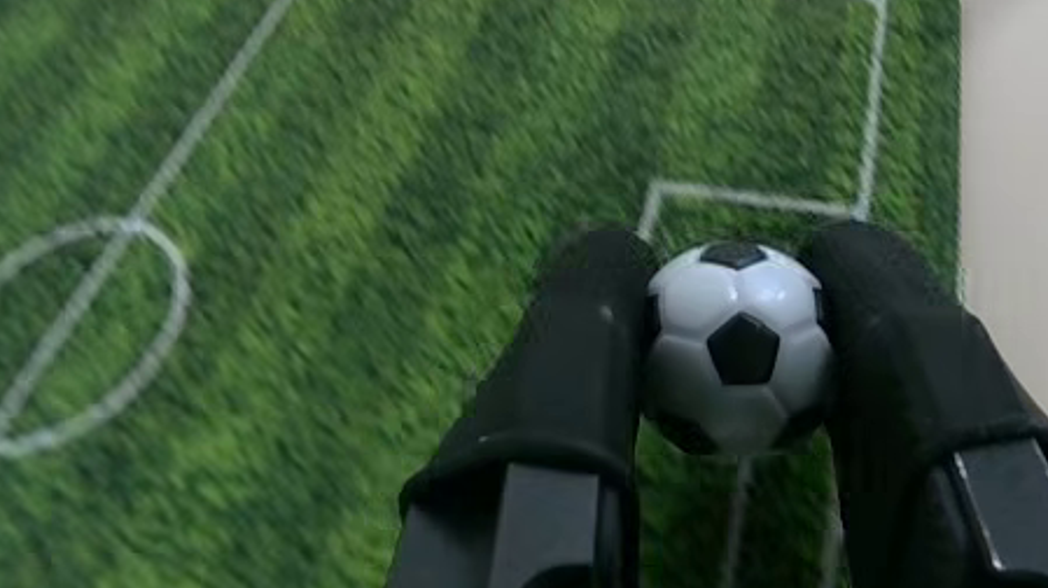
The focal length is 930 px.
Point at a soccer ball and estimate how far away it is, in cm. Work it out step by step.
Location: (731, 346)
Edges: (737, 243), (737, 453)
Span in pixels = 453 - 243 = 210 px
True span ≈ 2.0 cm
Distance = focal length × true span / span in pixels = 930 × 2.0 / 210 = 8.9 cm
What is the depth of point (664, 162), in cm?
14.1
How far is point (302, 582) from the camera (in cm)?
10.8
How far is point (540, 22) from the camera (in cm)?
16.5
